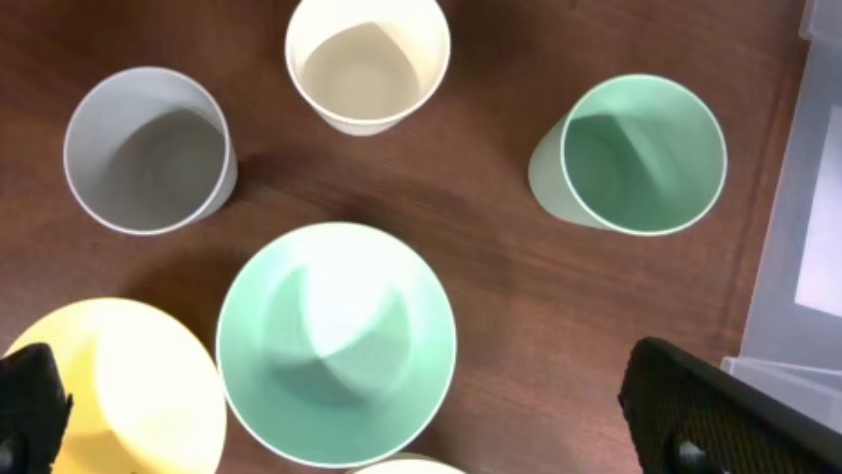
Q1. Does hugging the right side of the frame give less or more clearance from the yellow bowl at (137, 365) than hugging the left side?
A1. more

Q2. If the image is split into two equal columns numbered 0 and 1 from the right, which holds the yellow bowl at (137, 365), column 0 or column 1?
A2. column 1

